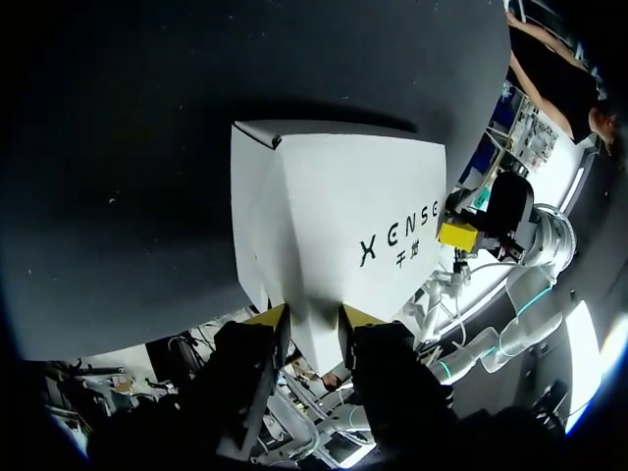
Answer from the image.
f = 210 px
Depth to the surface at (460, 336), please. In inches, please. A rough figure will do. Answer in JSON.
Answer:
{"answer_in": 151}
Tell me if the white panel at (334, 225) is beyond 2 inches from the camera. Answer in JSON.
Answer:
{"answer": true}
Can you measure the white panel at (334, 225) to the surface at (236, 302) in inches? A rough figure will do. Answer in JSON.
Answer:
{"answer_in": 7}
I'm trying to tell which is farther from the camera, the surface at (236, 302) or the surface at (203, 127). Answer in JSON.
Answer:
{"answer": "surface at (236, 302)"}
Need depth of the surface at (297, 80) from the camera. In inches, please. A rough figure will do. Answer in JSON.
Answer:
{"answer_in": 4}
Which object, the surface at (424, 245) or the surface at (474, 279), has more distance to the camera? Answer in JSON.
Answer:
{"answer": "surface at (474, 279)"}
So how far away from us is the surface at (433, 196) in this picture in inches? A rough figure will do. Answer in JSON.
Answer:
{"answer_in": 6}
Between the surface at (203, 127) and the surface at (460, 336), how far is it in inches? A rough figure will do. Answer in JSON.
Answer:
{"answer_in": 236}
